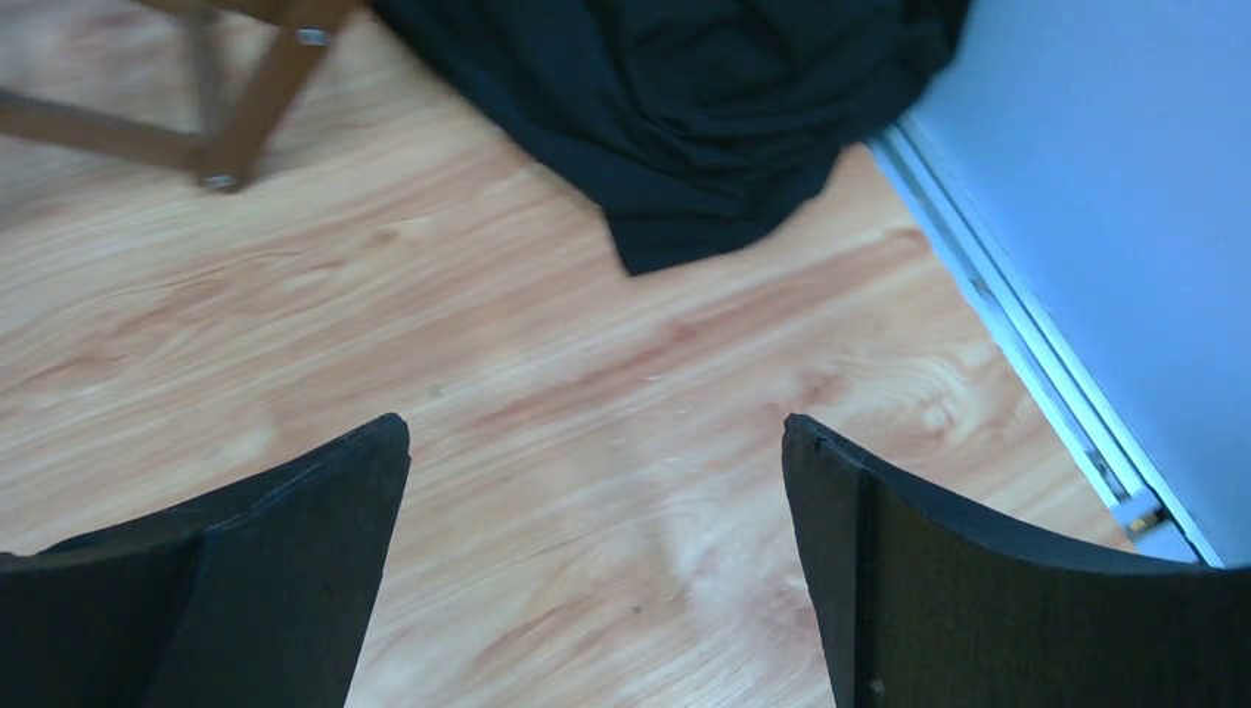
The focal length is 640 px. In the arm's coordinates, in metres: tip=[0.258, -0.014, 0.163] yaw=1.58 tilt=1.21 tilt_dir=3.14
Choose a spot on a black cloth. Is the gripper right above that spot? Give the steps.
Black cloth: at (688, 103)
Going straight down, the gripper lands at: (596, 504)
Offset right in the image: about 0.043 m
Offset up in the image: about 0.191 m
Image right, in the arm's axes = (cos(yaw), sin(yaw)) = (cos(1.58), sin(1.58)) = (-0.009, 1.000)
Image up, in the arm's axes = (-sin(yaw), cos(yaw)) = (-1.000, -0.009)
Move = offset right * image right + offset up * image up = 0.043 * (-0.009, 1.000) + 0.191 * (-1.000, -0.009) = (-0.191, 0.041) m
Target = tip + move = (0.258, -0.014) + (-0.191, 0.041) = (0.067, 0.027) m
Length of the move = sqrt((-0.191)^2 + 0.041^2) = 0.195 m
Lined up (within 0.02 m)? 0.195 >= 0.02, so no
